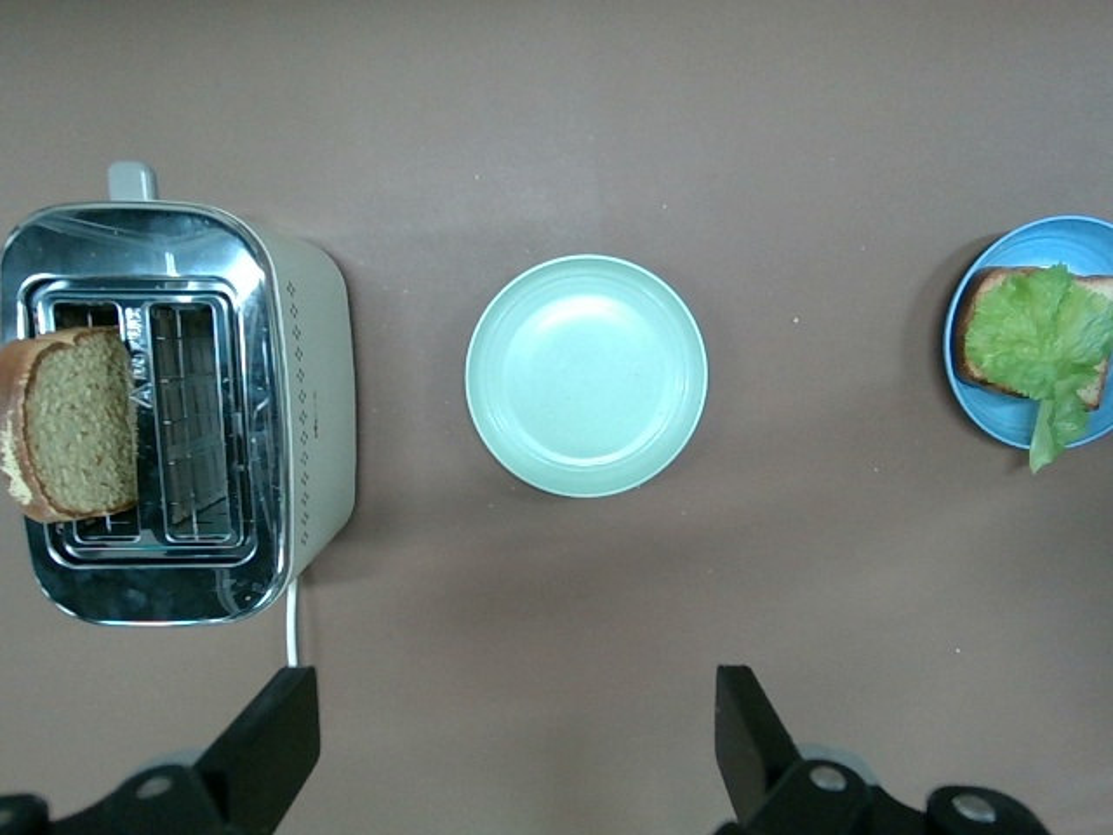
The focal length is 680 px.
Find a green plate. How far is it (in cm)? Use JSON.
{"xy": [588, 376], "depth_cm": 57.1}
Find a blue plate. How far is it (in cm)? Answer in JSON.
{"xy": [999, 413], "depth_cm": 59.0}
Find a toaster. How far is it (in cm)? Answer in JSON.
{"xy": [303, 420], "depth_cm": 42.4}
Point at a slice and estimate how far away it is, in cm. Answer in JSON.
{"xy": [79, 423], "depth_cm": 36.5}
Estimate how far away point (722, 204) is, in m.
0.562
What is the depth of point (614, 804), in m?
0.638
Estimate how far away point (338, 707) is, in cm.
60.9
